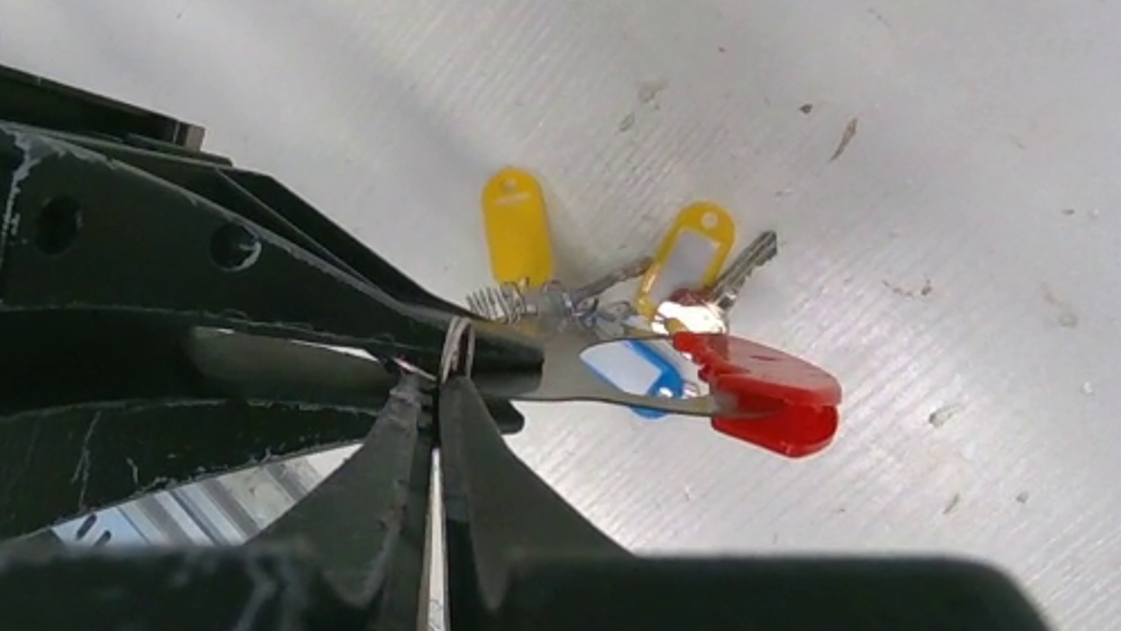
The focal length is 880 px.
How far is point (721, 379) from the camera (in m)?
0.19
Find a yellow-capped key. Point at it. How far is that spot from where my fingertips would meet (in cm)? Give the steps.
Where the fingertips would meet: pixel (438, 394), depth ≈ 14.9 cm
Yellow-capped key: pixel (516, 217), depth ≈ 33.0 cm
Ahead = object depth − fingertip depth = 33.0 − 14.9 = 18.1 cm
Right of the fingertips ≈ 2.8 cm
Down from the fingertips ≈ -4.5 cm
Total distance = √(ahead² + right² + down²) = √(18.1² + 2.8² + (-4.5)²) = 18.9 cm
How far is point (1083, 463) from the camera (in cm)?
28.0
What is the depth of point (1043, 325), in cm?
28.0
